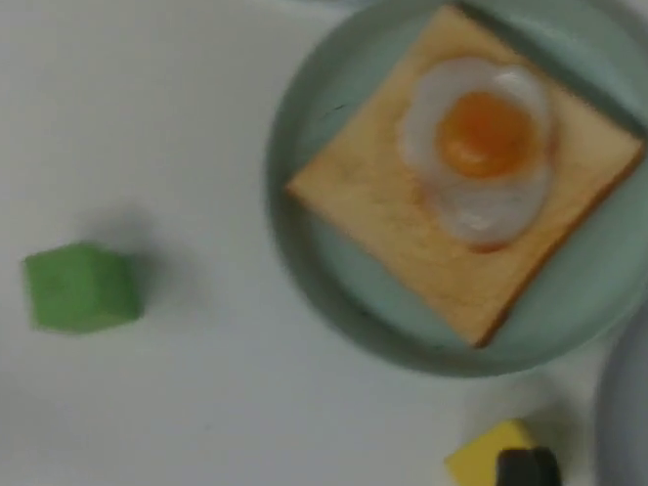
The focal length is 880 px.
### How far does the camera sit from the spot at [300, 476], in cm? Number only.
40.5

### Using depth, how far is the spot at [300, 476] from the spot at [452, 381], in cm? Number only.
8.3

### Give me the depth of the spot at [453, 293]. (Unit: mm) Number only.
382

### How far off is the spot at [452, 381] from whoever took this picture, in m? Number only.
0.392

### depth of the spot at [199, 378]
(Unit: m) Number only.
0.430

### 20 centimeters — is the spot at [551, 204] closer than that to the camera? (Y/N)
N

